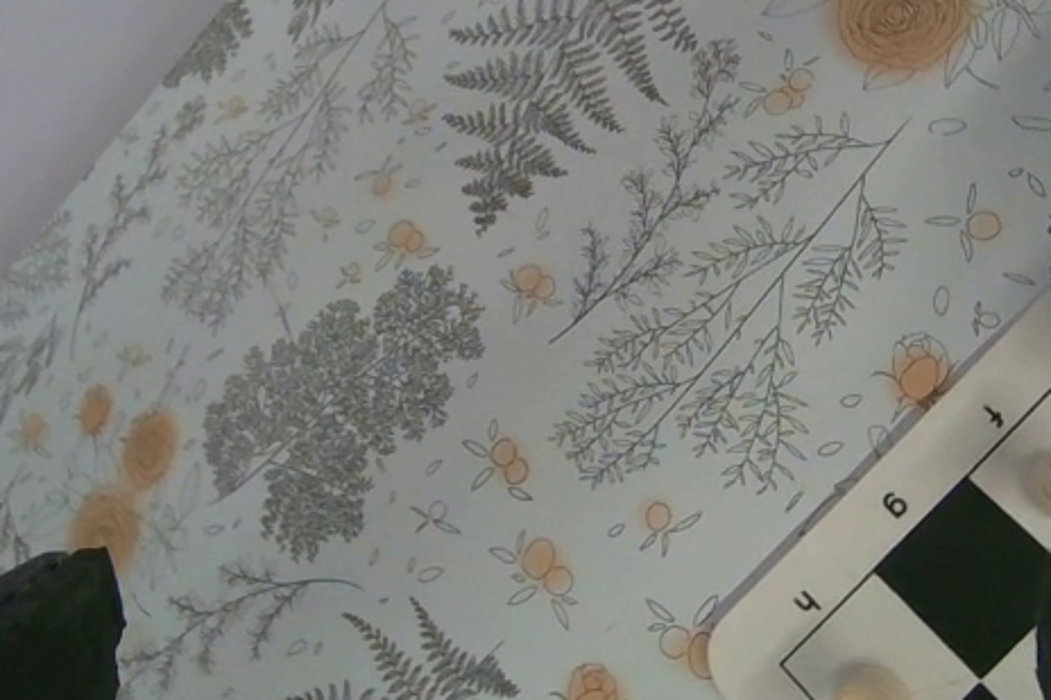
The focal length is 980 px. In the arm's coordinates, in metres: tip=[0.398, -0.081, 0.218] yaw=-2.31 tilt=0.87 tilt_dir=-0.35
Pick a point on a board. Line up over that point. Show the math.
Board: pixel (1040, 377)
Going straight down, the gripper lands at: (879, 600)
Error right in the image ≈ 0.050 m
Error up in the image ≈ 0.058 m
Image right, in the arm's axes = (cos(yaw), sin(yaw)) = (cos(-2.31), sin(-2.31)) = (-0.674, -0.739)
Image up, in the arm's axes = (-sin(yaw), cos(yaw)) = (0.739, -0.674)
Move = error right · image right + error up · image up = 0.050 · (-0.674, -0.739) + 0.058 · (0.739, -0.674) = (0.009, -0.076) m
Goal = tip + move = (0.398, -0.081) + (0.009, -0.076) = (0.407, -0.157) m
Distance to move = √(0.009² + (-0.076)²) = 0.077 m
Lined up before moving (within 0.02 m)? 0.077 ≥ 0.02, so no
